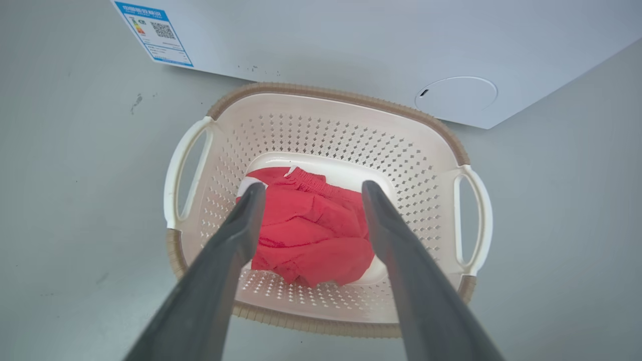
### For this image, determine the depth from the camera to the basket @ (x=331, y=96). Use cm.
29.0 centimetres or so.

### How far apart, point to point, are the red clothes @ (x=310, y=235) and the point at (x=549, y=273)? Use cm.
Somewhere around 43.3 centimetres.

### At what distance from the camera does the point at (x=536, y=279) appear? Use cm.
Maybe 40.2 centimetres.

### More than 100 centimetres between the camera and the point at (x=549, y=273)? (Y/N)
N

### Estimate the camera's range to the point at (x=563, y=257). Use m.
Roughly 0.417 metres.

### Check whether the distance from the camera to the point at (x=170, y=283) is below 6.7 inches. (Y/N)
N

